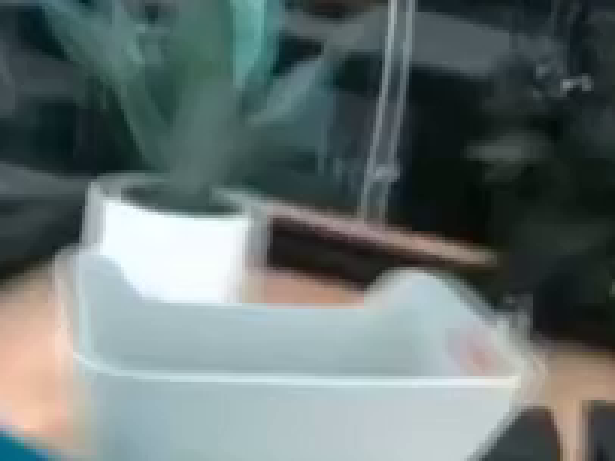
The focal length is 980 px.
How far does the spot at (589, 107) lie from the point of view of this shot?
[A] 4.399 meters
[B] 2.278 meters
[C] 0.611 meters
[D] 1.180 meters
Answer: [C]
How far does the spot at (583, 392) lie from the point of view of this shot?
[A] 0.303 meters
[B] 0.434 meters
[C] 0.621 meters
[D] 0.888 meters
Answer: [C]
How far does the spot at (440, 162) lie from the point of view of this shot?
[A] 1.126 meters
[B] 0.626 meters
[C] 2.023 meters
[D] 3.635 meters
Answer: [A]
